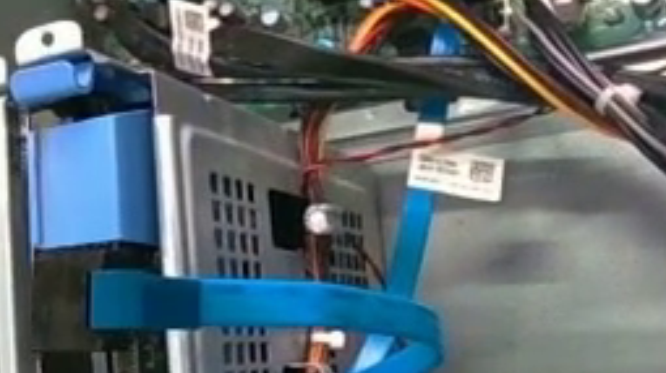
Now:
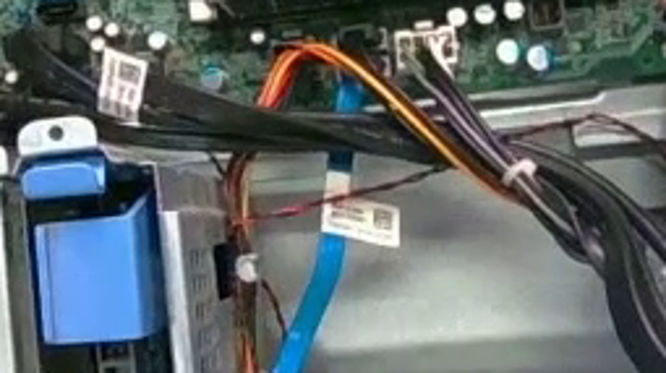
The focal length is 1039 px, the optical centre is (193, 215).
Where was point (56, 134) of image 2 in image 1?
[47, 40]
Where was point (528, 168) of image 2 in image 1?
[629, 93]
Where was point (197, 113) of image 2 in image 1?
[267, 60]
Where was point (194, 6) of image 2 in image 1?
out of view
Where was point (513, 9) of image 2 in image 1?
out of view
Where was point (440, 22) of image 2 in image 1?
out of view
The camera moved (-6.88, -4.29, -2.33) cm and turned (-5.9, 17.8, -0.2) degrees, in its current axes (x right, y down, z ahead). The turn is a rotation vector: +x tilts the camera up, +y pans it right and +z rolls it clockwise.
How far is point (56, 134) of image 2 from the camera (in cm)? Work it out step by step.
Match in image 1: (47, 40)
Lens distortion: small
With the camera's turn undone = (47, 40) rotated by (5.9, -17.8, 0.2) degrees = (-317, -98)
Parallax in x = -317 - 56 = -373 px
Pixels from centre = -317 - 193 = -510 px
Depth = (focal length * move right - pixels from centre * move ahead) / parallax = (1039 * (-6.88) - (-510) * (-2.33)) / (-373) = (-7148.32 - 1188.3) / (-373) = -8336.62 / (-373) = 22.4 cm
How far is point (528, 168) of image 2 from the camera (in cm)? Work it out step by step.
Match in image 1: (629, 93)
Lens distortion: small
With the camera's turn undone = (629, 93) rotated by (5.9, -17.8, 0.2) degrees = (288, -4)
Parallax in x = 288 - 528 = -240 px
Pixels from centre = 288 - 193 = 95 px
Depth = (focal length * move right - pixels from centre * move ahead) / parallax = (1039 * (-6.88) - 95 * (-2.33)) / (-240) = (-7148.32 - (-221.35)) / (-240) = -6926.97 / (-240) = 28.9 cm
